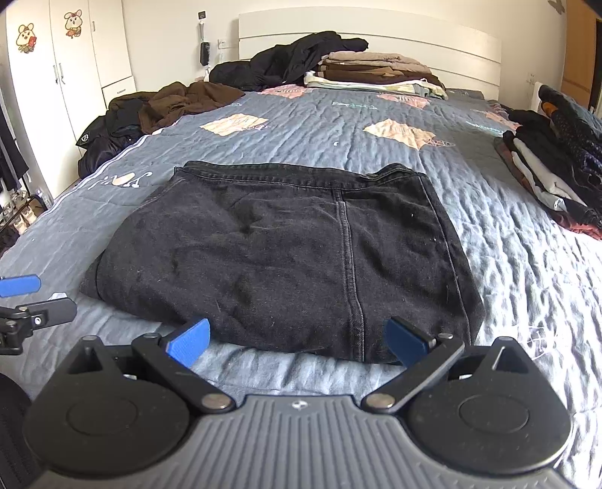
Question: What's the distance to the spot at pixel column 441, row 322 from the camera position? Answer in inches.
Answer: Roughly 9.6 in from the viewpoint.

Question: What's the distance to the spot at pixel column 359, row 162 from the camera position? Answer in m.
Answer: It's roughly 0.571 m from the lens.

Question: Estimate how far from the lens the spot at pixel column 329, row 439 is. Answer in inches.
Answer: Looks like 1.7 in.

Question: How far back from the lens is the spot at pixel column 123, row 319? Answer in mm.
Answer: The spot at pixel column 123, row 319 sits about 299 mm away.

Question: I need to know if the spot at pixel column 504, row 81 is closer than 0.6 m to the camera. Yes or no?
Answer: no

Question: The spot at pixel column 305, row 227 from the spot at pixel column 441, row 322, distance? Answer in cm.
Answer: approx 18.9 cm

